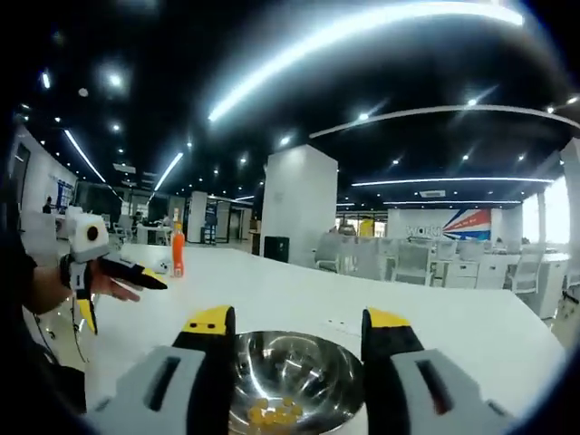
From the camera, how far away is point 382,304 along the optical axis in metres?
0.59

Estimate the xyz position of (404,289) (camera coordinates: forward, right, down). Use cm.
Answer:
(76.2, 50.3, 33.5)

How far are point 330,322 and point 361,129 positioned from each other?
324.1cm

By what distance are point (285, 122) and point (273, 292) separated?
295.8 cm

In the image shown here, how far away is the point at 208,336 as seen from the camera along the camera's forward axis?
7.1 centimetres

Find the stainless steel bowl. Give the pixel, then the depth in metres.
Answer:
[292,379], 0.190 metres

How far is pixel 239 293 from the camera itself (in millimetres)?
667

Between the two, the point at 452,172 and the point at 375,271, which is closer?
the point at 375,271

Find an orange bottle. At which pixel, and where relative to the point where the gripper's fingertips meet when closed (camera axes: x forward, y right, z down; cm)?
(178,251), offset (59.3, -54.1, 9.0)

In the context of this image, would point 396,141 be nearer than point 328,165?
Yes

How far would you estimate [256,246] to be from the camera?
158.71 inches

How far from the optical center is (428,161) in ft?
11.44

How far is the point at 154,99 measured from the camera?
6.593ft

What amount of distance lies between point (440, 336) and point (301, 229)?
284.7cm

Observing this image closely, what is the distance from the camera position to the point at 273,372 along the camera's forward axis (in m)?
0.20

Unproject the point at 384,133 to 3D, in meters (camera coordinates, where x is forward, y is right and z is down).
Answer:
(2.928, 1.538, -1.522)

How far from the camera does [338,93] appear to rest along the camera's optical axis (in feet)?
7.21

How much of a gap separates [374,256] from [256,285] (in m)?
1.71

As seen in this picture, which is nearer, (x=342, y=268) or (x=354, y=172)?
(x=342, y=268)
